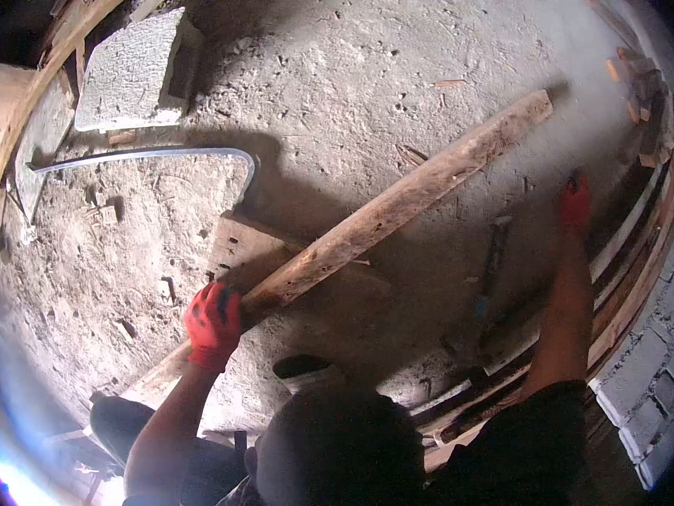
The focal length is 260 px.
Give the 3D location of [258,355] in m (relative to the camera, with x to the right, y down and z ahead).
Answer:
(-0.162, 0.212, 0.490)

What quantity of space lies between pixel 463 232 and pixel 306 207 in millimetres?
278

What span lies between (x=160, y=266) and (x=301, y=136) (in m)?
0.345

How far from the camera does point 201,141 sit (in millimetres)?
332

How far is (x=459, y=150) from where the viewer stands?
29.1 centimetres

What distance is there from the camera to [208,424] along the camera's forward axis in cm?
58.7

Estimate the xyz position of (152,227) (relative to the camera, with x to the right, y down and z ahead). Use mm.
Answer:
(-326, -46, 372)

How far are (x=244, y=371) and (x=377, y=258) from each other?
0.381m

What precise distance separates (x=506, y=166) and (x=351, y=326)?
1.398ft

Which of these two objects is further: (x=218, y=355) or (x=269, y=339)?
(x=269, y=339)

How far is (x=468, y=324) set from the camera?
488mm

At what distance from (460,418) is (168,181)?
82.2 centimetres

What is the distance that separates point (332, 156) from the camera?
36.5cm

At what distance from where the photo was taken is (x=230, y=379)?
515 mm

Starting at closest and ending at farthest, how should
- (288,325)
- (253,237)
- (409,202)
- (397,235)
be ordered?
(409,202) → (253,237) → (397,235) → (288,325)

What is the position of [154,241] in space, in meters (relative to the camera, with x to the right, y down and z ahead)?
(-0.330, -0.020, 0.383)

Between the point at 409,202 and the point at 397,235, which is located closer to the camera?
the point at 409,202

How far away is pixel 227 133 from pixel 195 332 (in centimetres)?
29.4

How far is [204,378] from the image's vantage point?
0.301 metres

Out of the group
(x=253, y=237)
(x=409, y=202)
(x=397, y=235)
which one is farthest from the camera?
(x=397, y=235)

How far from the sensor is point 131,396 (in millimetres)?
422

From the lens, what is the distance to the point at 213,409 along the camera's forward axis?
0.561 meters
